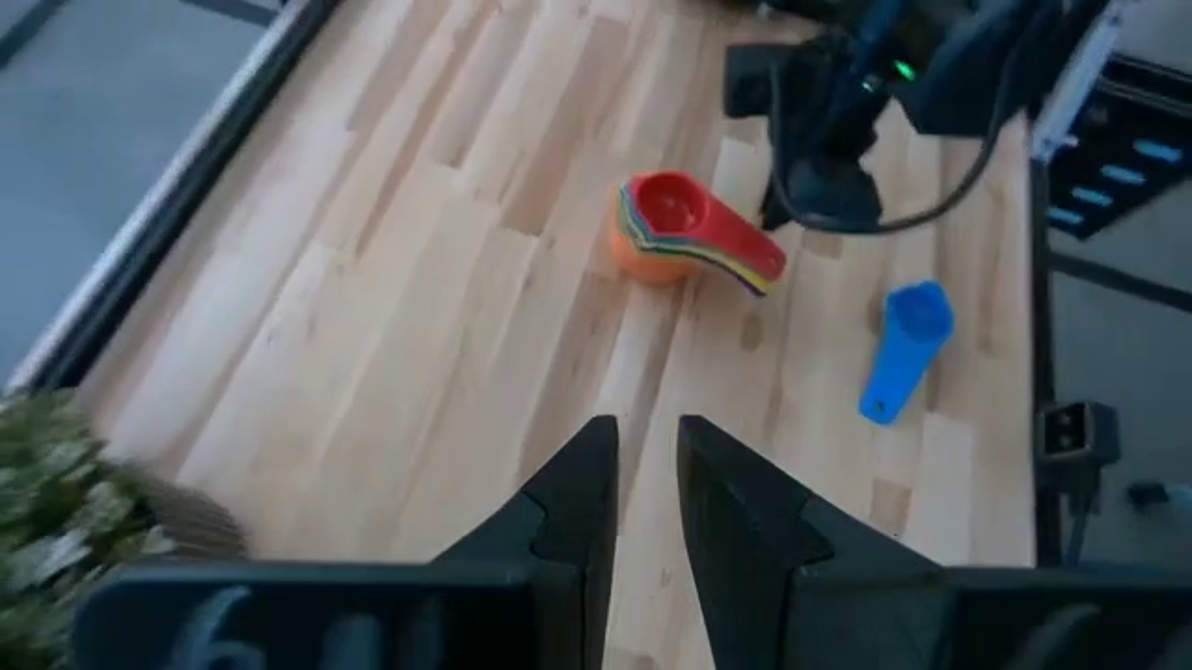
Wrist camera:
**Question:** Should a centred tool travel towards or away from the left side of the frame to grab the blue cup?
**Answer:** Away from

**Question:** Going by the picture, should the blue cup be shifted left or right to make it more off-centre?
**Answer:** Right

